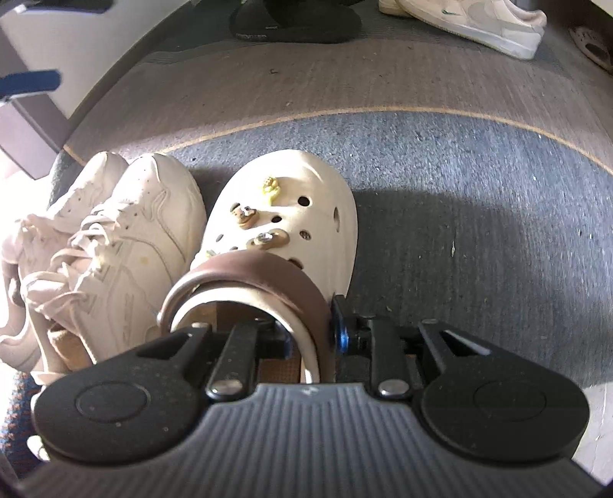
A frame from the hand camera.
- 18 inches — is point (183, 238) closer than that to the camera? (yes/no)
- yes
- Check which of point (253, 219) and point (396, 314) is farther from the camera. Answer in a sentence.
- I'd go with point (396, 314).
- Roughly how far is point (253, 219) from point (316, 402) in the actual scene? Tell me briefly.
- Approximately 4 inches.
- What is the depth value of point (143, 81)? Tell me briefly.
- About 18 inches.
